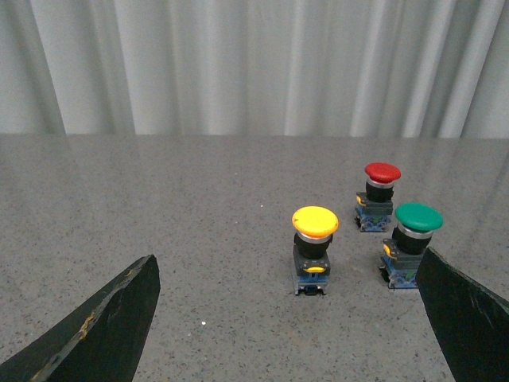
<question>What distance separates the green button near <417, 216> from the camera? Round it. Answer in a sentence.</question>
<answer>Seen from the camera, the green button near <417, 216> lies at a depth of 11 inches.</answer>
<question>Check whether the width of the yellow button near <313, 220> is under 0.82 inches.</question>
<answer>nope</answer>
